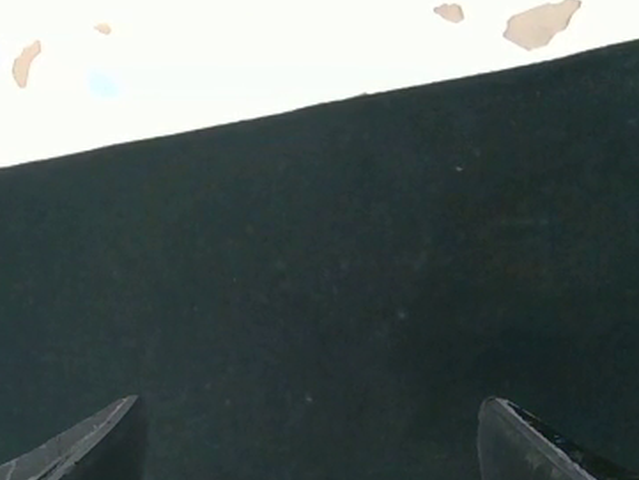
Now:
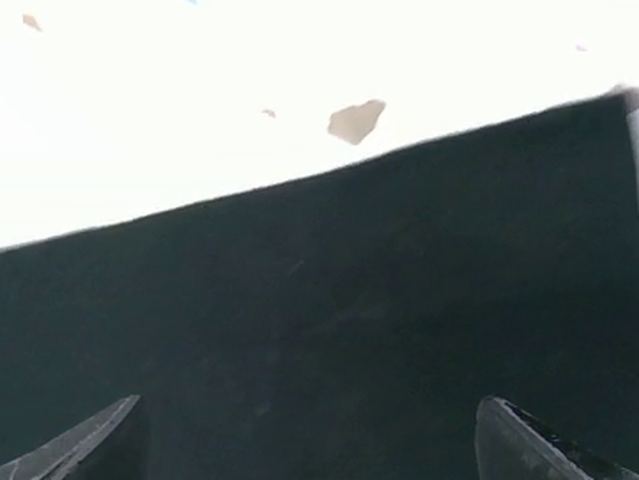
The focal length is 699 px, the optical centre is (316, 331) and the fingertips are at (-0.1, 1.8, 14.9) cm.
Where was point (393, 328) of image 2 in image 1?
[552, 239]
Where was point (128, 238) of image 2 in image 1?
[273, 132]
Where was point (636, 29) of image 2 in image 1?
out of view
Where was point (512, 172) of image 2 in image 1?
out of view
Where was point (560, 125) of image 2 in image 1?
out of view
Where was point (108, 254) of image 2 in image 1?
[248, 150]
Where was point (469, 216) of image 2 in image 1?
out of view
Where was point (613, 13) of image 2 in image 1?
out of view
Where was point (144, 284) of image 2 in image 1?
[284, 181]
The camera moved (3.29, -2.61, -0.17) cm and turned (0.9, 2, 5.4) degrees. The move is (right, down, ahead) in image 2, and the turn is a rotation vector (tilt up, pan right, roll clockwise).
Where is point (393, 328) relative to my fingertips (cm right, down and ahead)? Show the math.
Same point in image 1: (552, 239)
Lens distortion: small
With the camera's turn undone = (552, 239) rotated by (-0.9, -2, -5.4) degrees = (516, 231)
Parallax in x = 516 - 393 = 123 px
Pixels from centre = 516 - 316 = 200 px
Depth = (focal length · move right - pixels from centre · move ahead) / parallax = (699 · 3.29 - 200 · (-0.17)) / 123 = (2299.71 - (-34)) / 123 = 2333.71 / 123 = 19.0 cm
Right of the camera = (x - centre x) · depth / focal length = (393 - 316) · 19.0 / 699 = 2.1 cm
Down from the camera = (y - centre y) · depth / focal length = (328 - 331) · 19.0 / 699 = -0.1 cm
Offset = (right, down, depth) - fingertips = (2.1, -0.1, 19.0) - (-0.1, 1.8, 14.9) = (2.2, -1.9, 4.1) cm
Would closing now pinch that exact spot? no
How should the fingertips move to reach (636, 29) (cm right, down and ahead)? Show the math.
Same point in image 1: out of view, so can't triangulate
Depth ≈ 15.0 cm
Right of the camera = (x - centre x) · depth / focal length = (636 - 316) · 15.0 / 699 = 6.9 cm
Down from the camera = (y - centre y) · depth / focal length = (29 - 331) · 15.0 / 699 = -6.5 cm
Offset = (right, down, depth) - fingertips = (6.9, -6.5, 15.0) - (-0.1, 1.8, 14.9) = (7.0, -8.3, 0.1) cm
Would closing now pinch that exact spot? no
